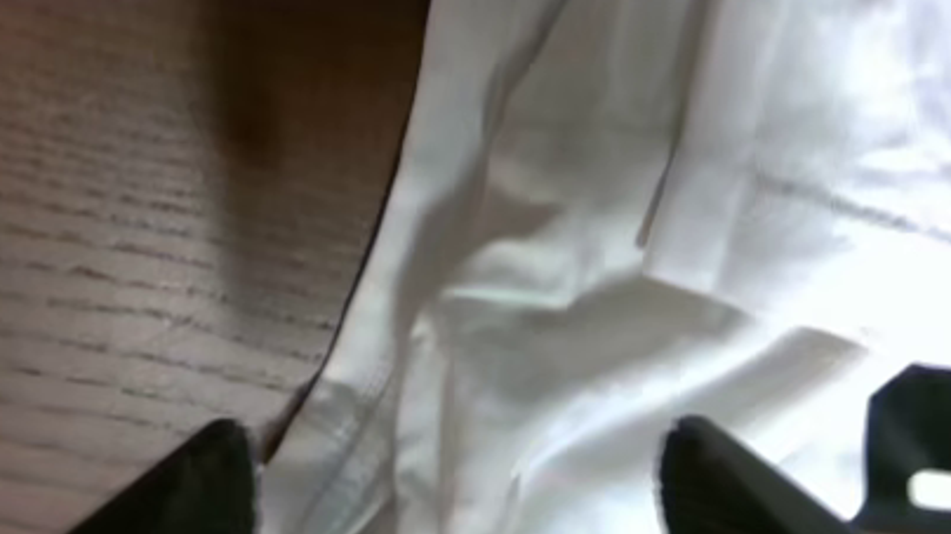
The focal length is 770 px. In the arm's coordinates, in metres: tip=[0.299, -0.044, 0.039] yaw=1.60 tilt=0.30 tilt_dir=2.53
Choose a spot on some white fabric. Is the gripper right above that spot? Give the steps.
White fabric: at (526, 358)
Where the gripper would land: (411, 324)
Gap right in the picture ≈ 0.020 m
Gap up in the picture ≈ -0.007 m
Picture right, in the arm's axes = (cos(yaw), sin(yaw)) = (cos(1.60), sin(1.60)) = (-0.029, 1.000)
Picture up, in the arm's axes = (-sin(yaw), cos(yaw)) = (-1.000, -0.029)
Move = gap right * picture right + gap up * picture up = 0.020 * (-0.029, 1.000) + (-0.007) * (-1.000, -0.029) = (0.006, 0.020) m
New position = tip + move = (0.299, -0.044) + (0.006, 0.020) = (0.305, -0.024) m
Distance to move = sqrt(0.006^2 + 0.020^2) = 0.021 m
Lined up (within 0.02 m)? 0.021 >= 0.02, so no
